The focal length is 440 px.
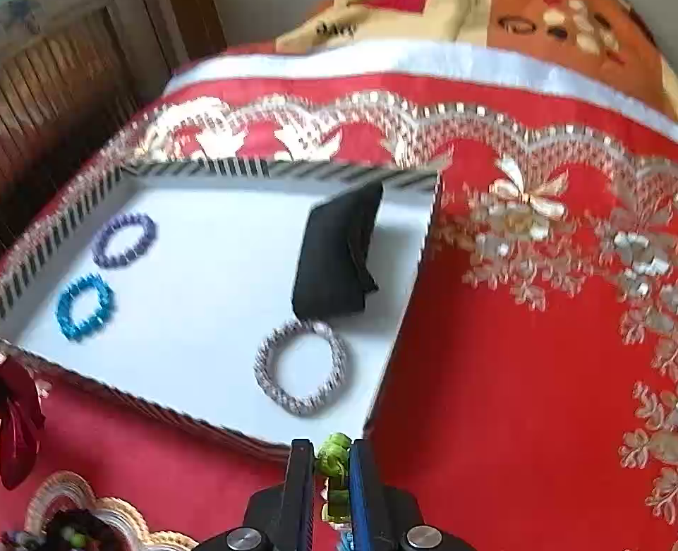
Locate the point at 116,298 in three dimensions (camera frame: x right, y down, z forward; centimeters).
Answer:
(-17.7, 1.4, 31.5)

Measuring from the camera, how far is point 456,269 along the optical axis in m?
0.293

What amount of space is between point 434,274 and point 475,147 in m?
0.157

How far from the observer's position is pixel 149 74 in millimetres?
719

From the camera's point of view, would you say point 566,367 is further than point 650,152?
No

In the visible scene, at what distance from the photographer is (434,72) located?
0.416m

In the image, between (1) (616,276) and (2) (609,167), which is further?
(2) (609,167)

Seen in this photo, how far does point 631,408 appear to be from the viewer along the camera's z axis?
20.4cm

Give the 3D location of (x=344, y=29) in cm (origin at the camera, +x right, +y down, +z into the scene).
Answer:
(1.0, -31.5, 49.1)

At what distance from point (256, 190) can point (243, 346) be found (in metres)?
0.169

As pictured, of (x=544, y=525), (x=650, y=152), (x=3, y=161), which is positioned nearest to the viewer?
(x=544, y=525)

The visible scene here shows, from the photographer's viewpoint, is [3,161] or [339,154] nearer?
[339,154]

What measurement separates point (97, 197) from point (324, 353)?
30.2 cm

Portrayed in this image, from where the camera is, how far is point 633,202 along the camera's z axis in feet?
1.052

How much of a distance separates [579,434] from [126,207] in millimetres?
435

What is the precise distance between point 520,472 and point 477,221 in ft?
0.645

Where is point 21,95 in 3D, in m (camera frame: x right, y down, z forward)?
(-0.464, -0.295, 0.487)

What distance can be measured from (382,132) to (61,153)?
1.724ft

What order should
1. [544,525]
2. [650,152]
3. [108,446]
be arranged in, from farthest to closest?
[650,152], [108,446], [544,525]

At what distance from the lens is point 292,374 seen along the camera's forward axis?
0.245 meters

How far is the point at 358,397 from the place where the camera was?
0.753 feet

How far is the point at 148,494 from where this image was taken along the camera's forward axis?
0.203 metres

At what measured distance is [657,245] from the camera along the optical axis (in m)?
0.290
